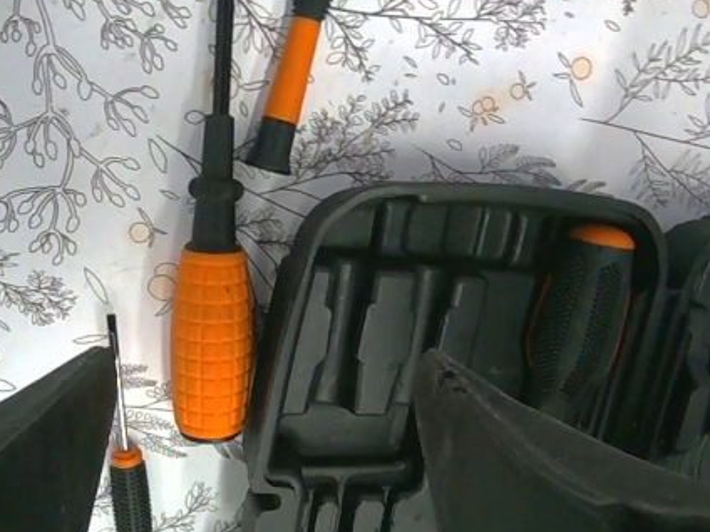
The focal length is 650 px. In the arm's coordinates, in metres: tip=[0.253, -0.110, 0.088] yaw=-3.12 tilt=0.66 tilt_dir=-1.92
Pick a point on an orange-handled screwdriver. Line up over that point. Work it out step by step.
Orange-handled screwdriver: at (211, 342)
Where the gripper would land: (216, 296)
Offset right in the picture ~ -0.002 m
Offset up in the picture ~ -0.014 m
Picture right, in the arm's axes = (cos(yaw), sin(yaw)) = (cos(-3.12), sin(-3.12)) = (-1.000, -0.022)
Picture up, in the arm's axes = (-sin(yaw), cos(yaw)) = (0.022, -1.000)
Move = offset right * picture right + offset up * picture up = -0.002 * (-1.000, -0.022) + (-0.014) * (0.022, -1.000) = (0.002, 0.014) m
Target = tip + move = (0.253, -0.110) + (0.002, 0.014) = (0.255, -0.096) m
Distance to move = sqrt(0.002**2 + 0.014**2) = 0.014 m
Lined up already (within 0.02 m)? 0.014 < 0.02, so yes
